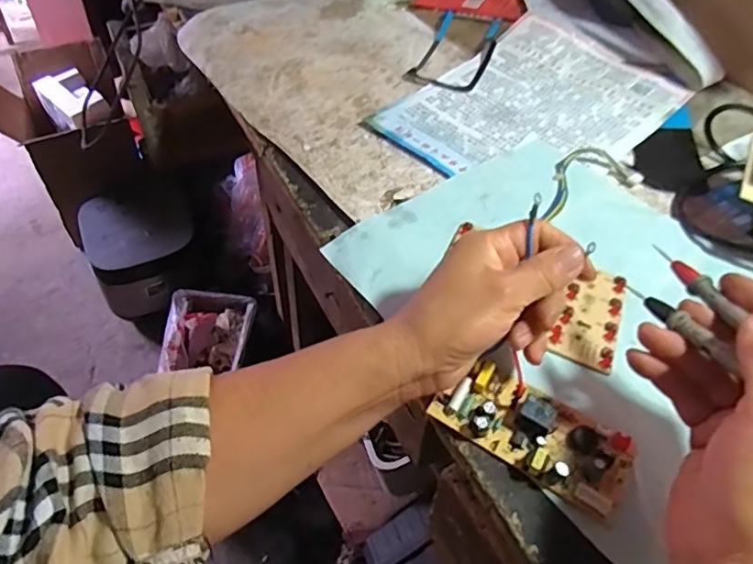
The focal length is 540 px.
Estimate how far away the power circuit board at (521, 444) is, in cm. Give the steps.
Endpoints: (434, 398), (618, 500)
Physical size ≈ 12.4 cm
Apparent size = √((618 − 434)² + (500 − 398)²) = 210 px
Distance = focal length × physical size / apparent size = 540 × 12.4 / 210 = 31.9 cm
